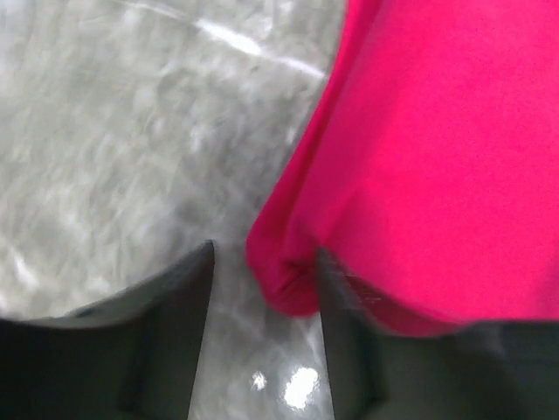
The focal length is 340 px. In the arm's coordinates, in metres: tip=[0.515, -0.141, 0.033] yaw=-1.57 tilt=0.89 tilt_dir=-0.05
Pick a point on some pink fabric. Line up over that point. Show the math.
Pink fabric: at (422, 172)
Going straight down, the gripper lands at: (264, 250)
Error right in the picture ~ 0.075 m
Error up in the picture ~ 0.038 m
Picture right, in the arm's axes = (cos(yaw), sin(yaw)) = (cos(-1.57), sin(-1.57)) = (0.001, -1.000)
Picture up, in the arm's axes = (-sin(yaw), cos(yaw)) = (1.000, 0.001)
Move = error right * picture right + error up * picture up = 0.075 * (0.001, -1.000) + 0.038 * (1.000, 0.001) = (0.038, -0.075) m
Goal = tip + move = (0.515, -0.141) + (0.038, -0.075) = (0.553, -0.216) m
Length of the move = sqrt(0.038**2 + (-0.075)**2) = 0.084 m
Lined up before the move (within 0.02 m)? 0.084 >= 0.02, so no
